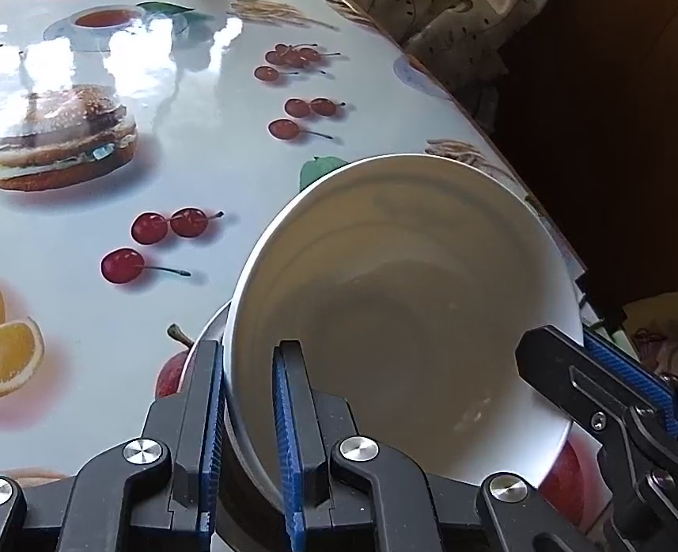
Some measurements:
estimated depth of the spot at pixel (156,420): 3.4 inches
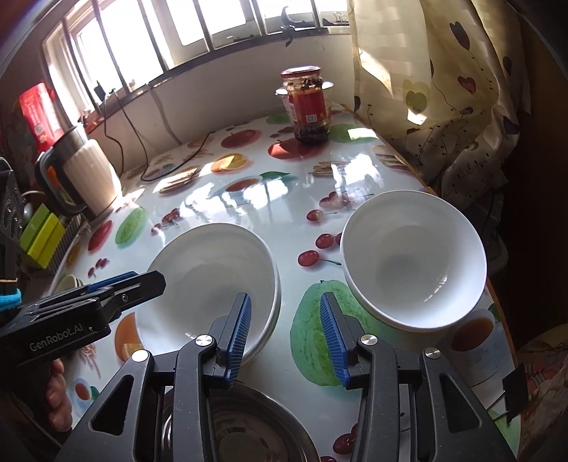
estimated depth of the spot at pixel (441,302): 4.7 inches
